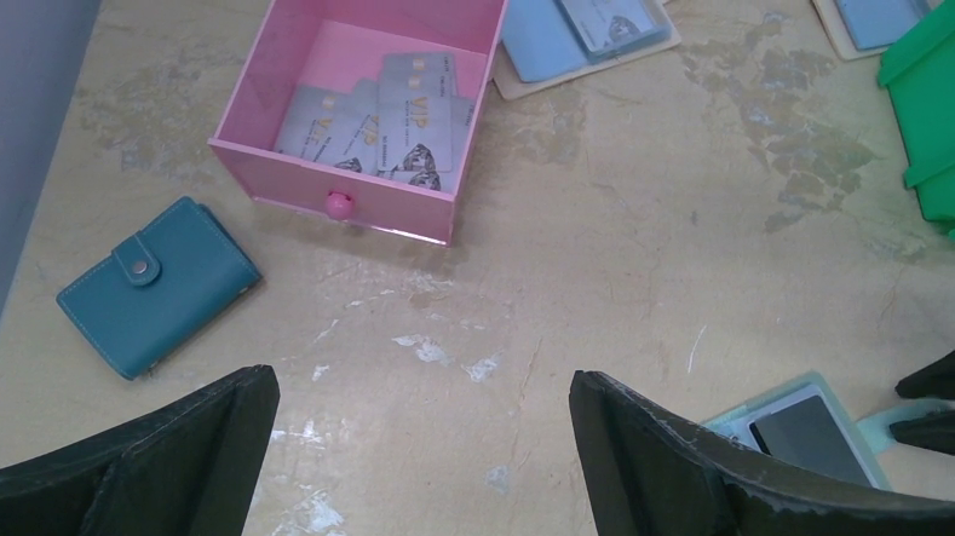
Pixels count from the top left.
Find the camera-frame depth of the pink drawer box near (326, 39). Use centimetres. I'd estimate 41.1 cm.
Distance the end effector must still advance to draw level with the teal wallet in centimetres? Something like 15.3 cm.
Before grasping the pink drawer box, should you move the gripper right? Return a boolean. False
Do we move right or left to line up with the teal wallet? Easy: left.
